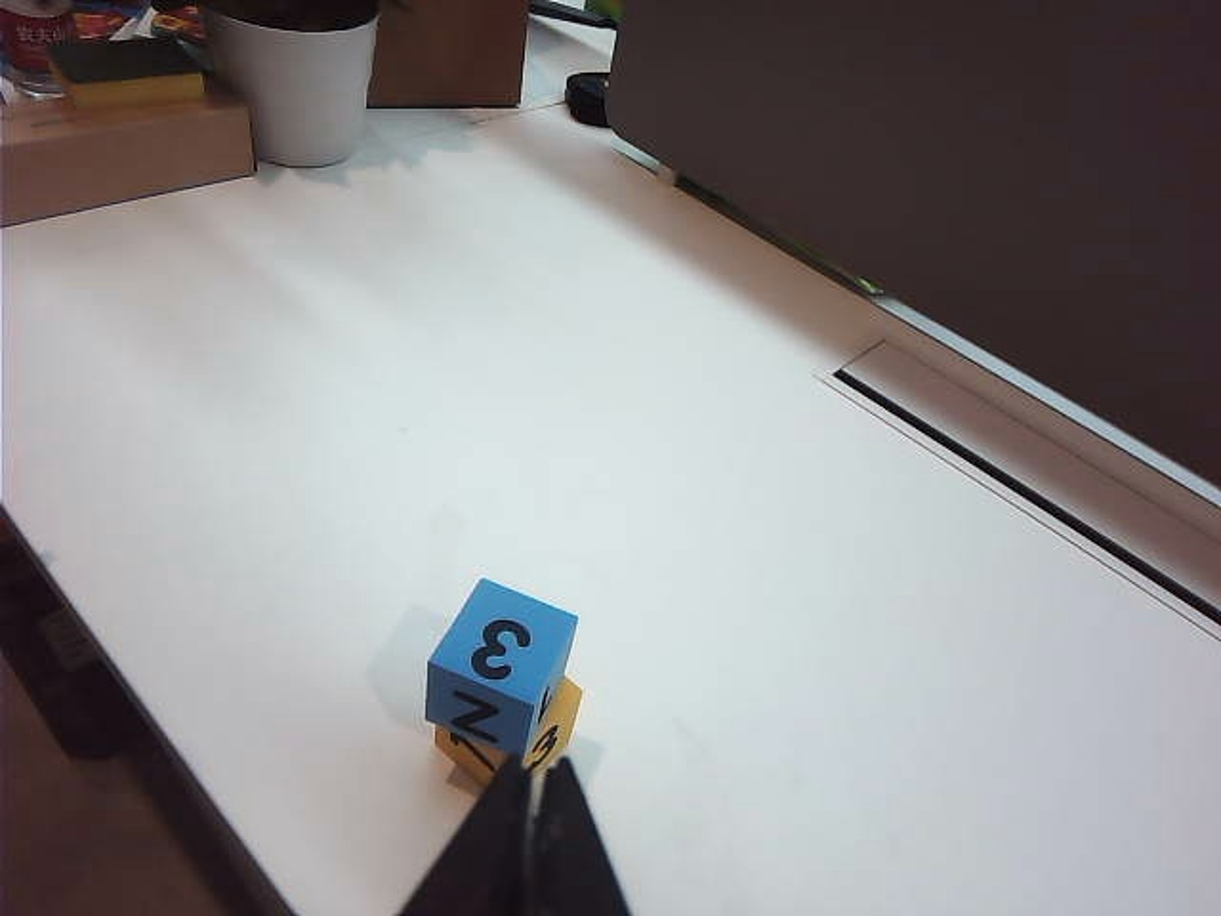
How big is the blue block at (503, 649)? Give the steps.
Actual size: about 6.6 cm
Endpoints: (465, 735), (527, 598)
Apparent size = sqrt((527 - 465)^2 + (735 - 598)^2) = 150 px
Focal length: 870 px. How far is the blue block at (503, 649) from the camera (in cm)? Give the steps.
Distance = focal length * actual size / apparent size = 870 * 6.6 / 150 = 38.3 cm
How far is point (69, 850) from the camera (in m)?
1.05
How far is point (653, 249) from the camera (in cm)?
84.9
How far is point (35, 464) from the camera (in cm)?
52.6
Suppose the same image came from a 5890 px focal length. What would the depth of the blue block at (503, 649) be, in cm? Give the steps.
Distance = focal length * actual size / apparent size = 5890 * 6.6 / 150 = 259.2 cm
